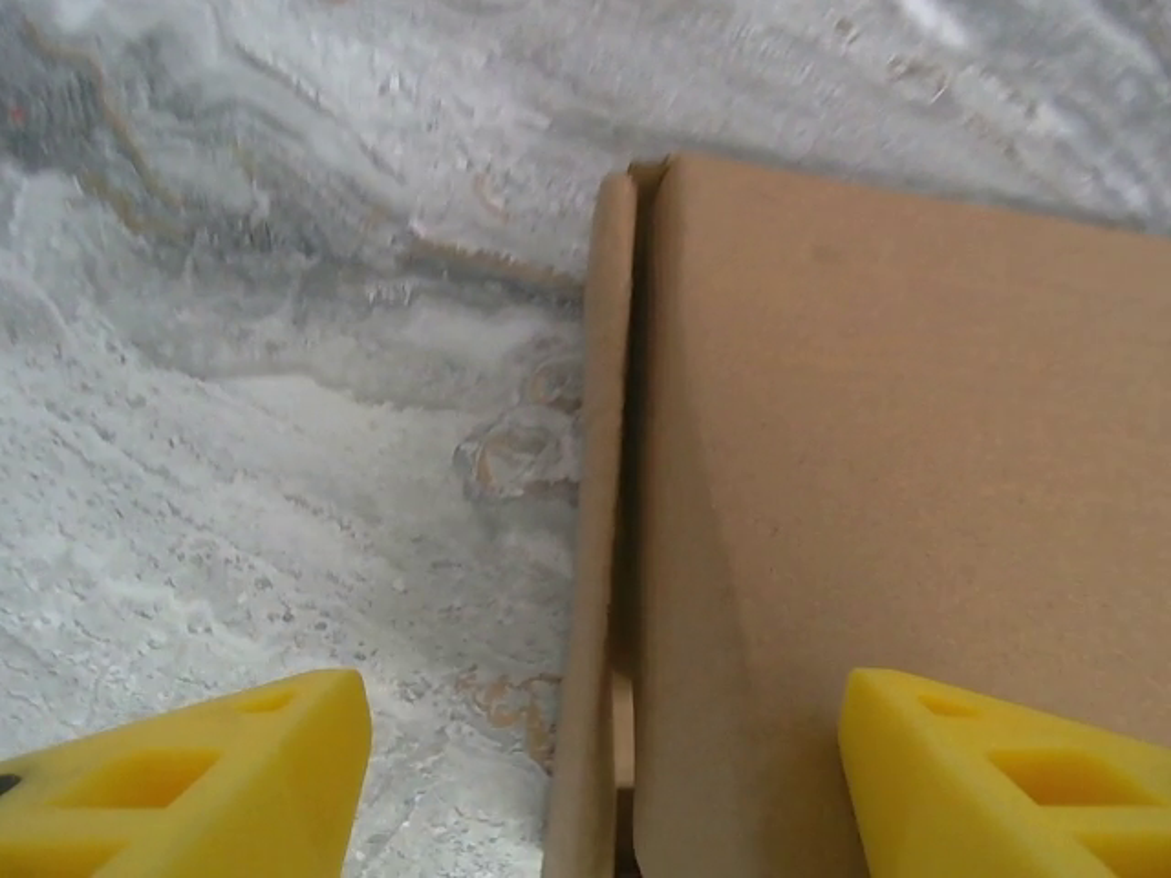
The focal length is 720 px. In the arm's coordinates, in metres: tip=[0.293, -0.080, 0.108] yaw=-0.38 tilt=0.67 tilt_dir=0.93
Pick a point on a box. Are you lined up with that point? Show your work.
Box: pixel (875, 419)
Where the gripper would land if lowered straight down: (528, 647)
Offset right in the image ≈ 0.056 m
Offset up in the image ≈ 0.047 m
Image right, in the arm's axes = (cos(yaw), sin(yaw)) = (cos(-0.38), sin(-0.38)) = (0.929, -0.371)
Image up, in the arm's axes = (-sin(yaw), cos(yaw)) = (0.371, 0.929)
Move = offset right × image right + offset up × image up = 0.056 × (0.929, -0.371) + 0.047 × (0.371, 0.929) = (0.069, 0.023) m
Target = tip + move = (0.293, -0.080) + (0.069, 0.023) = (0.362, -0.057) m
Distance to move = √(0.069² + 0.023²) = 0.073 m
Lined up (within 0.02 m)? 0.073 ≥ 0.02, so no
